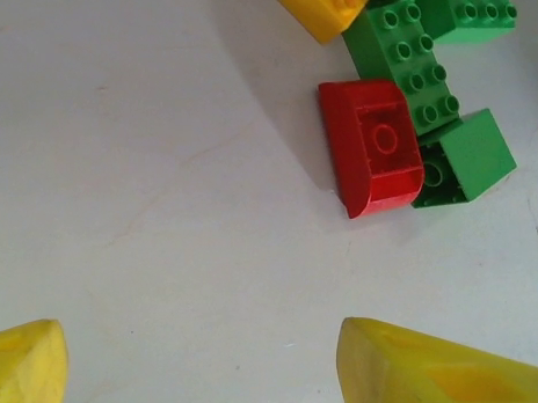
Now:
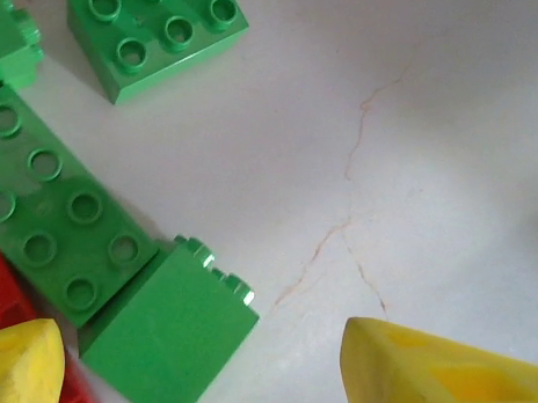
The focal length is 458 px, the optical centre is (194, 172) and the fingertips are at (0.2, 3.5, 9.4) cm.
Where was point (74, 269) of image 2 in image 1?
[429, 100]
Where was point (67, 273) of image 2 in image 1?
[425, 102]
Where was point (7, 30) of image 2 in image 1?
out of view
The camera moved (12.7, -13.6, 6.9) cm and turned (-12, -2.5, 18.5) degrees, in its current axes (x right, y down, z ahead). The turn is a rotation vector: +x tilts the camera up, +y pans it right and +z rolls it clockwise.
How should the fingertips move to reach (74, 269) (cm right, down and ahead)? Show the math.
Same point in image 1: (429, 100)
Lens distortion: small
Without the rotation = (429, 100) rotated by (12, 2.5, -18.5) degrees = (419, -89)
Parallax in y = -89 − 269 = -358 px
Pixels from centre = -89 − 172 = -261 px
Depth = (focal length × move down − pixels from centre × move ahead) / parallax = (458 × (-13.6) − (-261) × 6.9) / (-358) = (-6228.8 − (-1800.9)) / (-358) = -4427.9 / (-358) = 12.4 cm
Right of the camera = (x − centre x) × depth / focal length = (74 − 194) × 12.4 / 458 = -3.2 cm
Down from the camera = (y − centre y) × depth / focal length = (269 − 172) × 12.4 / 458 = 2.6 cm
From the fingertips = (right, down, depth) − fingertips = (-3.2, 2.6, 12.4) − (0.2, 3.5, 9.4) = (-3.4, -0.9, 3.0) cm
Would closing now pinch that exact spot? no
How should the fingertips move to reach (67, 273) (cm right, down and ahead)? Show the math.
Same point in image 1: (425, 102)
Lens distortion: small
Without the rotation = (425, 102) rotated by (12, 2.5, -18.5) degrees = (415, -85)
Parallax in y = -85 − 273 = -358 px
Pixels from centre = -85 − 172 = -257 px
Depth = (focal length × move down − pixels from centre × move ahead) / parallax = (458 × (-13.6) − (-257) × 6.9) / (-358) = (-6228.8 − (-1773.3)) / (-358) = -4455.5 / (-358) = 12.4 cm
Right of the camera = (x − centre x) × depth / focal length = (67 − 194) × 12.4 / 458 = -3.4 cm
Down from the camera = (y − centre y) × depth / focal length = (273 − 172) × 12.4 / 458 = 2.7 cm
From the fingertips = (right, down, depth) − fingertips = (-3.4, 2.7, 12.4) − (0.2, 3.5, 9.4) = (-3.6, -0.8, 3.0) cm
Would closing now pinch that exact spot? no
